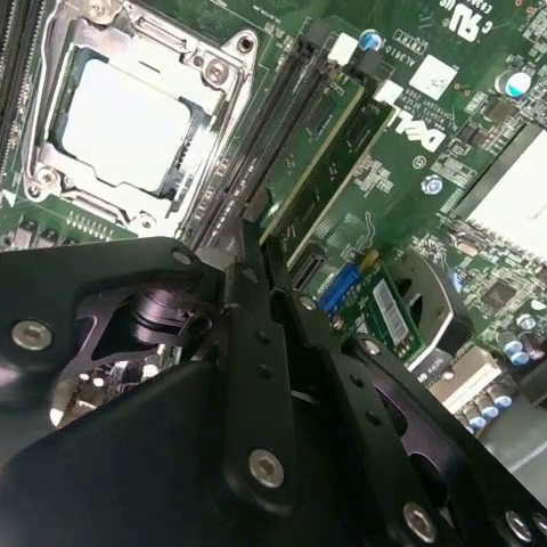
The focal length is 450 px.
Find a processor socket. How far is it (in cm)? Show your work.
Position in the image: (143, 107)
Edge pixels: (45, 98), (227, 140)
Span in the image = √((227 - 45)² + (140 - 98)²) = 187 px
True span ≈ 7.3 cm
Depth = focal length · true span / span in the image = 450 · 7.3 / 187 = 17.6 cm
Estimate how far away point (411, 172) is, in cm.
18.3
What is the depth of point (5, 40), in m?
0.168
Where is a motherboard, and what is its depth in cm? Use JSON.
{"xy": [398, 137], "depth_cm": 17.6}
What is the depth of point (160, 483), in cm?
6.4
